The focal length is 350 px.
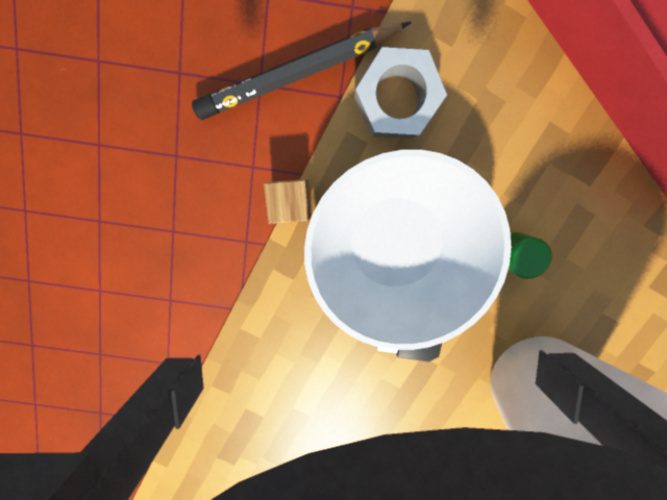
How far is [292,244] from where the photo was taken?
206 millimetres

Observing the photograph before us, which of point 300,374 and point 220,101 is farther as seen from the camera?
point 300,374

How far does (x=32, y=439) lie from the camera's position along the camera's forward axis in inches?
9.42

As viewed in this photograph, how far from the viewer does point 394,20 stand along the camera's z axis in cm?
17.9

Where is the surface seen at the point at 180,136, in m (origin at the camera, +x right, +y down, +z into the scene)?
(-0.086, -0.064, 0.195)

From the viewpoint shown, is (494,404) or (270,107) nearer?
(270,107)

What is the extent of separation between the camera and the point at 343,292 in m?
0.19

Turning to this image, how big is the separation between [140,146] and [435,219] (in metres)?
0.17

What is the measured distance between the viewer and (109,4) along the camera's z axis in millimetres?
181

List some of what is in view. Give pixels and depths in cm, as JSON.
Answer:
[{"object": "nut", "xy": [417, 75], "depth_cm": 17.1}, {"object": "pencil", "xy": [294, 70], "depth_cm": 17.6}, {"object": "bowl", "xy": [408, 249], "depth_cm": 20.1}, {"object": "block", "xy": [288, 201], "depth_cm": 17.9}, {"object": "cylinder", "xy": [528, 255], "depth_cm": 18.5}]

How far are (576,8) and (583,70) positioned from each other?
0.110ft

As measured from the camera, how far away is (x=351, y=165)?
19.5 centimetres

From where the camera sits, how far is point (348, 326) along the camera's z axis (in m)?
0.18

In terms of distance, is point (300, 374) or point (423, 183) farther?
point (300, 374)

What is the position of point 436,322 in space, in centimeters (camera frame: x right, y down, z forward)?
(5.6, 3.9, 18.8)

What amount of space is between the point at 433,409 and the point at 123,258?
219 mm

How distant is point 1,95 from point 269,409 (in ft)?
0.79

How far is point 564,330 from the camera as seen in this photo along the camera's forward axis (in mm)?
215
